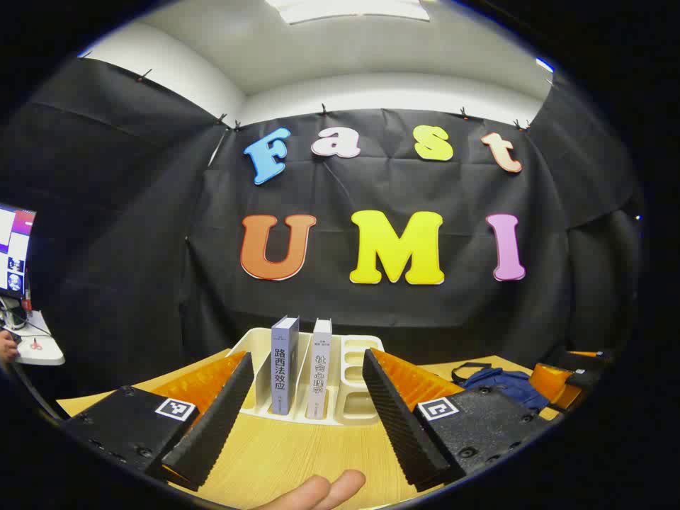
Prompt: Between the spot at pixel (312,360) and the spot at pixel (404,367), which is further from where the shot was taken? Reply in plain English.
Response: The spot at pixel (312,360) is the more distant one.

Prompt: In this picture, how far from the camera is the spot at pixel (396,420)? Reply in plain English.
Response: Somewhere near 7.3 centimetres.

Prompt: the spot at pixel (310,405) vs the spot at pixel (380,390), which is further away
Reply in plain English.
Response: The spot at pixel (310,405) is the more distant one.

Prompt: Does the spot at pixel (197,394) appear closer to the camera than the spot at pixel (213,307) in this picture? (yes/no)
Response: Yes.

